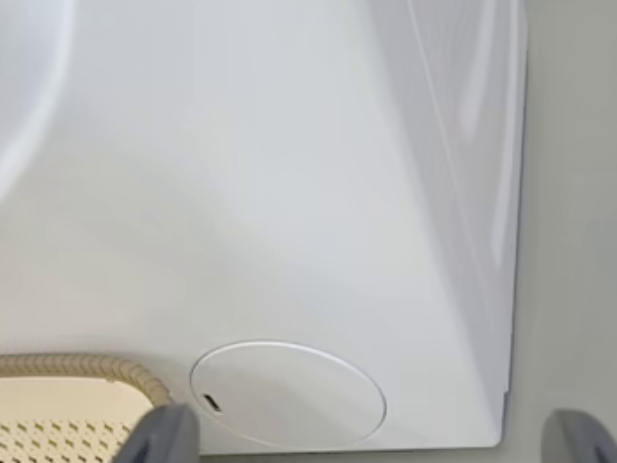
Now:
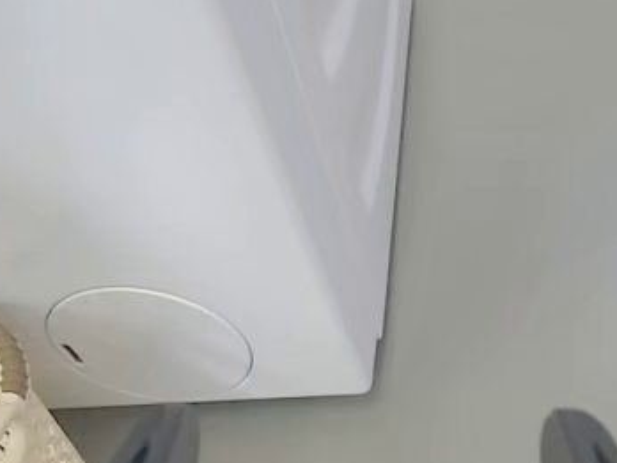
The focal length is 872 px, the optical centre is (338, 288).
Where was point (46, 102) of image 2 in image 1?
[215, 167]
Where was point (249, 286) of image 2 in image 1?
[389, 340]
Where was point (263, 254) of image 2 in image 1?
[406, 310]
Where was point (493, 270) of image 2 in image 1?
out of view
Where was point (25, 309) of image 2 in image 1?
[174, 361]
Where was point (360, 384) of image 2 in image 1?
[491, 436]
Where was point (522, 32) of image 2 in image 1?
out of view
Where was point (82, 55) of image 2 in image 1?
[252, 124]
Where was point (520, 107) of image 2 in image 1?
out of view
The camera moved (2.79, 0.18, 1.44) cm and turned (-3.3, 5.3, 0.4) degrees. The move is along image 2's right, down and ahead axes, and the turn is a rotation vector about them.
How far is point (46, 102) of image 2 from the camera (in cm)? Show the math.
Match in image 1: (215, 167)
Lens distortion: small
Without the rotation = (215, 167) rotated by (3.3, -5.3, -0.4) degrees = (129, 114)
Parallax in x = 129 − 46 = 83 px
Pixels from centre = 129 − 338 = -209 px
Depth = (focal length × move right − pixels from centre × move ahead) ÷ parallax = (872 × 2.79 − (-209) × 1.44) ÷ 83 = (2432.88 − (-300.96)) ÷ 83 = 2733.84 ÷ 83 = 32.9 cm
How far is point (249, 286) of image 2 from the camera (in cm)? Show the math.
Match in image 1: (389, 340)
Lens distortion: small
Without the rotation = (389, 340) rotated by (3.3, -5.3, -0.4) degrees = (308, 290)
Parallax in x = 308 − 249 = 59 px
Pixels from centre = 308 − 338 = -30 px
Depth = (focal length × move right − pixels from centre × move ahead) ÷ parallax = (872 × 2.79 − (-30) × 1.44) ÷ 59 = (2432.88 − (-43.2)) ÷ 59 = 2476.08 ÷ 59 = 42.0 cm
